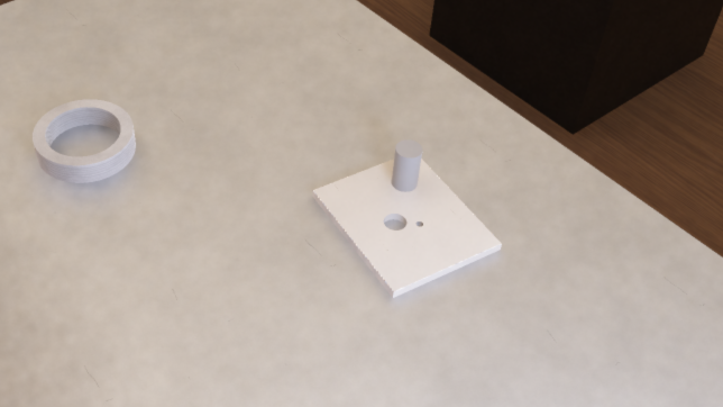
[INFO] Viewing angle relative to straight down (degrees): 44°
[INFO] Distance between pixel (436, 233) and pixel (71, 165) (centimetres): 35.9 centimeters
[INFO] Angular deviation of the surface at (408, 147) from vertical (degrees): 90°
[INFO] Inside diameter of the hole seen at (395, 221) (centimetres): 2.2 centimeters
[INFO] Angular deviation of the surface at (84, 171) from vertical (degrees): 1°
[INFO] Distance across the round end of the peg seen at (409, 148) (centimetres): 2.6 centimeters
